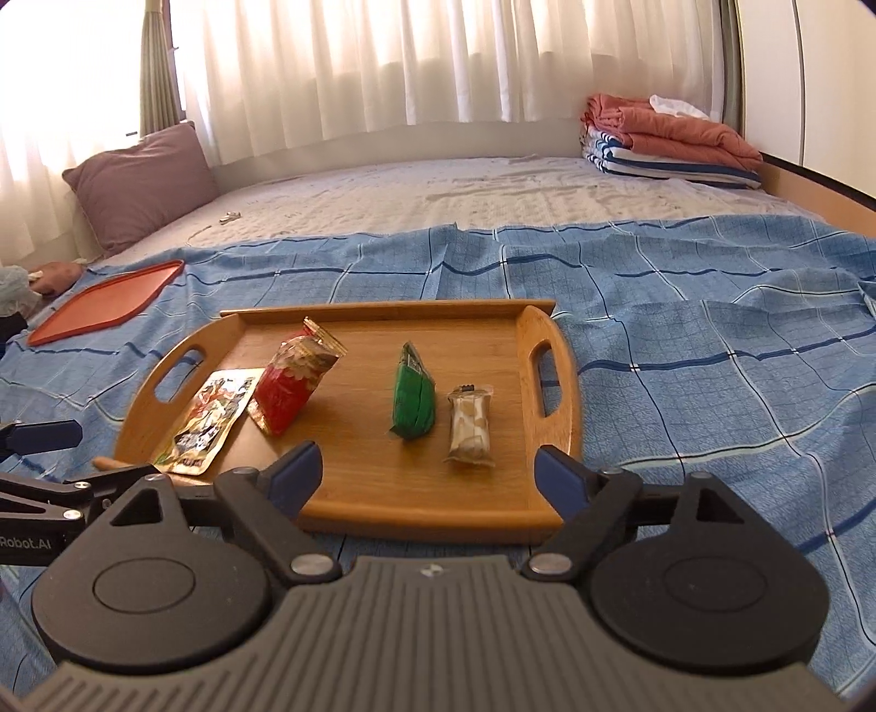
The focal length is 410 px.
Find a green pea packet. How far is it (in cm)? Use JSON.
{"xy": [415, 386], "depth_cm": 27.8}
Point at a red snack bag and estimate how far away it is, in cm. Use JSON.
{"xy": [302, 359], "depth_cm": 29.3}
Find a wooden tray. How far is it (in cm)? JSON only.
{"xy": [384, 485], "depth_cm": 25.1}
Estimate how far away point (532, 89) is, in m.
1.211
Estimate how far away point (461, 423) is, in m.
0.268
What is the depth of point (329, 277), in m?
0.517
